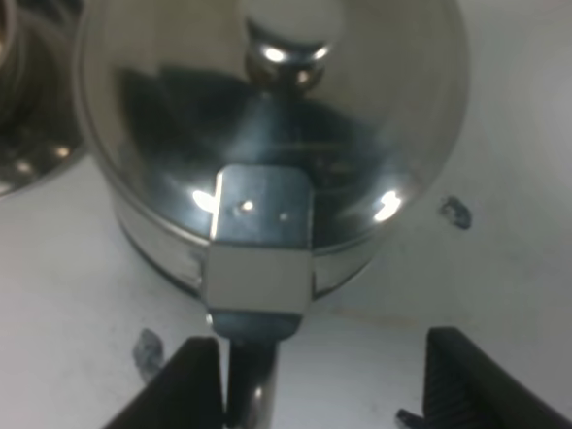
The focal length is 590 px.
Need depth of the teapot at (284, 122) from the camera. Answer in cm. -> about 10.3cm
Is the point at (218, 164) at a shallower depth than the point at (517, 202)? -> yes
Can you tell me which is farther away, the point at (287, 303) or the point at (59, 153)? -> the point at (59, 153)
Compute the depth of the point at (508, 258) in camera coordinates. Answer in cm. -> about 20.1cm
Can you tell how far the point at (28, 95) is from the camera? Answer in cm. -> about 18.4cm
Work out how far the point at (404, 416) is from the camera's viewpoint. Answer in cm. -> about 19.0cm
